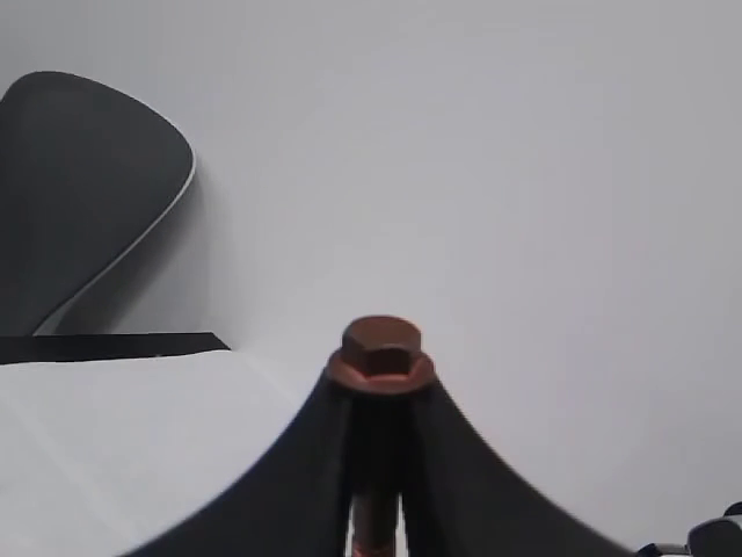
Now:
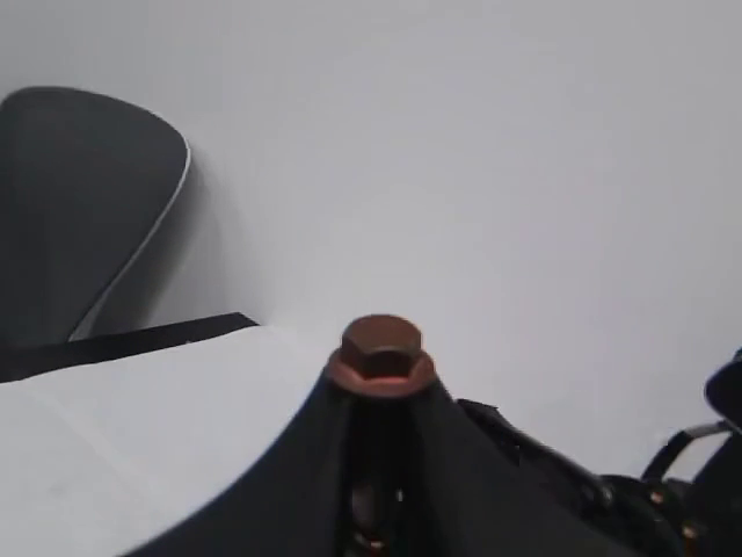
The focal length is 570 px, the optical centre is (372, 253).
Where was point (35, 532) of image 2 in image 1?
out of view
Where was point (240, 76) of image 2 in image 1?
[256, 98]
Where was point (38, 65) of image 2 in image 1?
[54, 55]
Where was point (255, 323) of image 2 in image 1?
[226, 346]
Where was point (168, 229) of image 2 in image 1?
[156, 236]
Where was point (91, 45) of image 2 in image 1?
[111, 45]
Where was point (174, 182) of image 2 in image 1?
[172, 191]
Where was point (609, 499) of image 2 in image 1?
moved
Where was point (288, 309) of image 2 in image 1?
[264, 335]
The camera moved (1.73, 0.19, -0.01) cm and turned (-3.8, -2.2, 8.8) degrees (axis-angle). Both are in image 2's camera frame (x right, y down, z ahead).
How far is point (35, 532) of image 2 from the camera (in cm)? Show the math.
In image 1: out of view, so can't triangulate
Depth ≈ 42.8 cm
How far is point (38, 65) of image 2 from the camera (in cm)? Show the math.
In image 1: (54, 55)
Lens distortion: small
Without the rotation = (54, 55) rotated by (3.8, 2.2, -8.8) degrees = (46, 67)
Parallax in x = 46 - 38 = 8 px, too small to triangulate
Depth ≈ 119.2 cm
